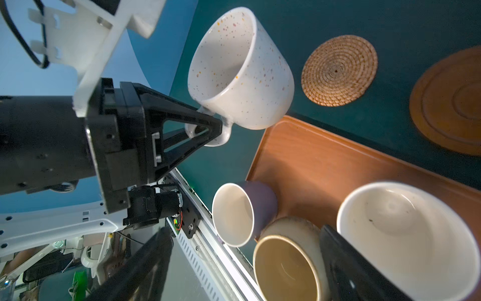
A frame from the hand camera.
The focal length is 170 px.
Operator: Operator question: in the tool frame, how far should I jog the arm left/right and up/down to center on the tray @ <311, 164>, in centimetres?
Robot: 11.7cm right; 7.3cm down.
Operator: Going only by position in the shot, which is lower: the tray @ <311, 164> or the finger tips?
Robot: The finger tips.
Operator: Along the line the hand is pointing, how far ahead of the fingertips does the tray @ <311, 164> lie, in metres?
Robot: 0.167m.
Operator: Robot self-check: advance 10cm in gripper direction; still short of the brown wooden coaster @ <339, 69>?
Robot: Yes.
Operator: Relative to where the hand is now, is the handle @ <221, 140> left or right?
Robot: Left.
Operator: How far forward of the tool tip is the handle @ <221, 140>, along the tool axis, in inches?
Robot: 4.3in.
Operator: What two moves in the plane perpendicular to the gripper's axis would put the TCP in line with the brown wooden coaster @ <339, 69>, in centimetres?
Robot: 15.7cm right; 5.9cm up.
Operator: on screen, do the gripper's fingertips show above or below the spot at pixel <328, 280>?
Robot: Above.
